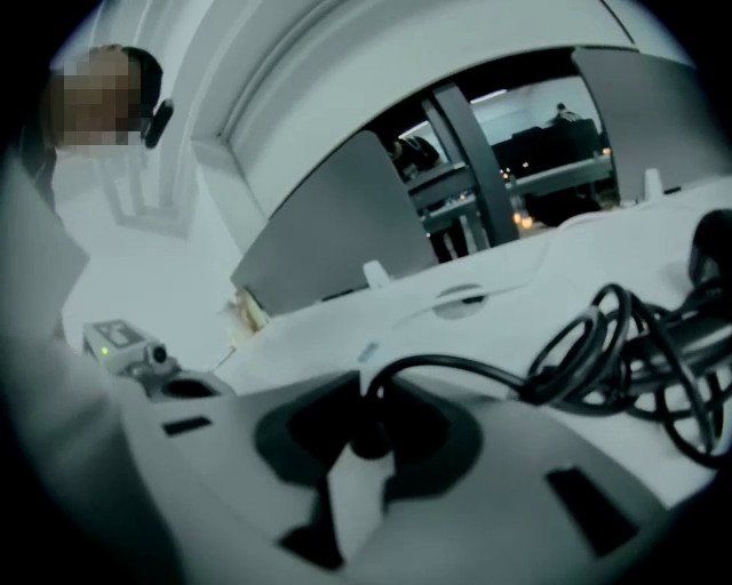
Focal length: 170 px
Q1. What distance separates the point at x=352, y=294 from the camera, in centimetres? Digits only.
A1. 40.3

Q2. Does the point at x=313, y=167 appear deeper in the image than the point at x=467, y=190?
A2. yes

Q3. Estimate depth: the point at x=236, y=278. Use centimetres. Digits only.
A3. 61.8

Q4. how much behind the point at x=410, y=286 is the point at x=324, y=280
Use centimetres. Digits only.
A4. 12.2

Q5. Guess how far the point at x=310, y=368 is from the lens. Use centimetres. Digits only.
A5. 22.0

